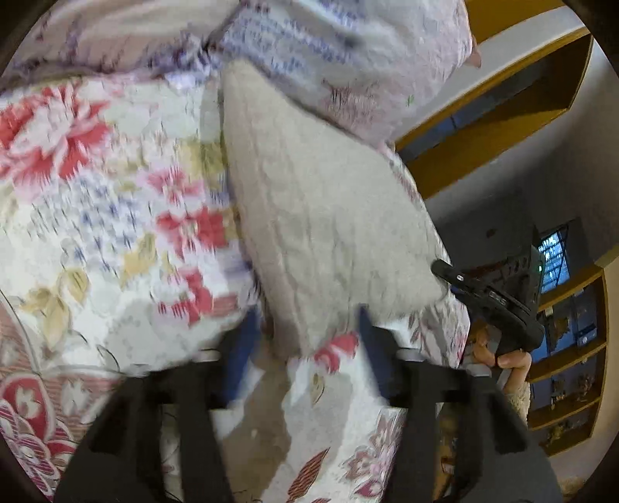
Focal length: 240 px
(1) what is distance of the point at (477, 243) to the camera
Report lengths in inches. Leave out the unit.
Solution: 130.6
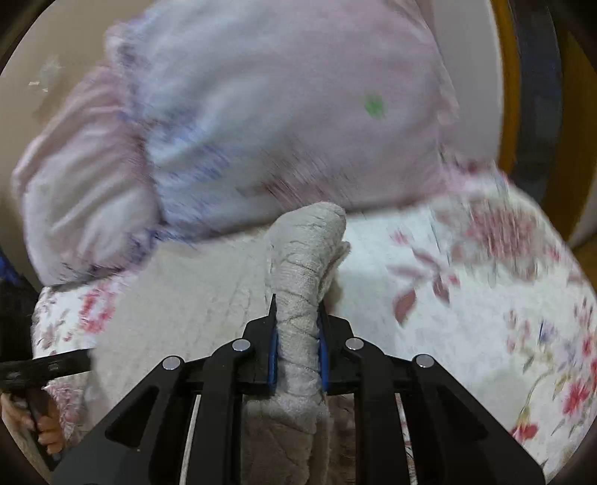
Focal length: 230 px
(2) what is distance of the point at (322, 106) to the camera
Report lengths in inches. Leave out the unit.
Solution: 7.7
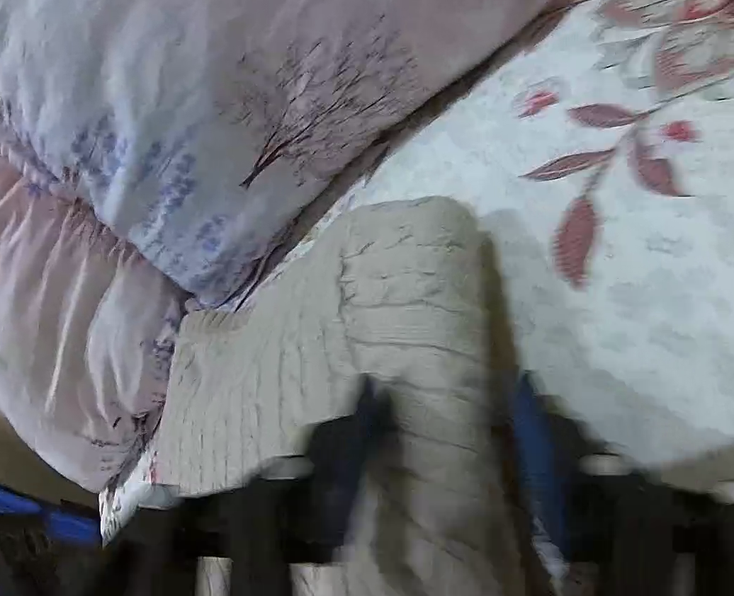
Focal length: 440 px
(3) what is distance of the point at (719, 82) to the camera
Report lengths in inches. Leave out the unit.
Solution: 4.5
